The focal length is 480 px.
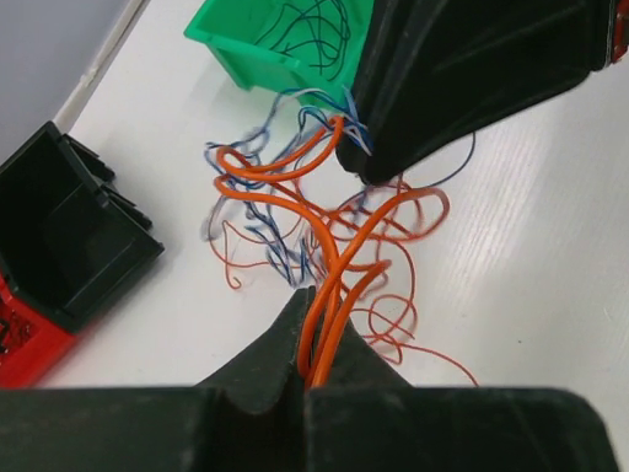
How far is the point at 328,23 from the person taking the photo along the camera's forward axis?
0.51 metres

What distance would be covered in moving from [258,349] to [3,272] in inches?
17.42

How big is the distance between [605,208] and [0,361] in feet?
1.80

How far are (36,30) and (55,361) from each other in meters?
0.39

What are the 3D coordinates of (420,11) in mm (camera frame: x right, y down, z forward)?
(28, -60, 128)

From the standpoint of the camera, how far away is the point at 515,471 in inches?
1.16

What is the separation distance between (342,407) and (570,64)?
14.8 cm

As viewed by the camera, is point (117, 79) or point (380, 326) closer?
point (380, 326)

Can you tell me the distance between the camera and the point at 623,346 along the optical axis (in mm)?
327

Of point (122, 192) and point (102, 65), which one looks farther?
point (102, 65)

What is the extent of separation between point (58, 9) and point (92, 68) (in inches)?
2.91

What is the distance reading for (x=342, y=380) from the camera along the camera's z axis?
7.9cm

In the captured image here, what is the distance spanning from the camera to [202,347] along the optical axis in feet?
1.45

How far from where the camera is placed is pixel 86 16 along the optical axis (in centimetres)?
62.4

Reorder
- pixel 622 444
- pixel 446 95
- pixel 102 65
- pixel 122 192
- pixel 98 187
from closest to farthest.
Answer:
pixel 446 95, pixel 622 444, pixel 98 187, pixel 122 192, pixel 102 65

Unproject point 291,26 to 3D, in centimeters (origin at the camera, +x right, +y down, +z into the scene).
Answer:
(-2.5, -23.0, 53.3)

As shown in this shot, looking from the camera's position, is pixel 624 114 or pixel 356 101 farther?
pixel 624 114

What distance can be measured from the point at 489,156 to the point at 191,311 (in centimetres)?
30.6

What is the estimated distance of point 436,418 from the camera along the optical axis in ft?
0.10

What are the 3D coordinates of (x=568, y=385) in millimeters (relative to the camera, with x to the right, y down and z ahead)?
(181, 107, 331)

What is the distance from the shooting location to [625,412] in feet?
1.03

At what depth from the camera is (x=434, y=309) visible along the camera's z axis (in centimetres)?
38.2

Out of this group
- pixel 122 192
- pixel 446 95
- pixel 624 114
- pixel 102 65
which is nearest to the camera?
pixel 446 95
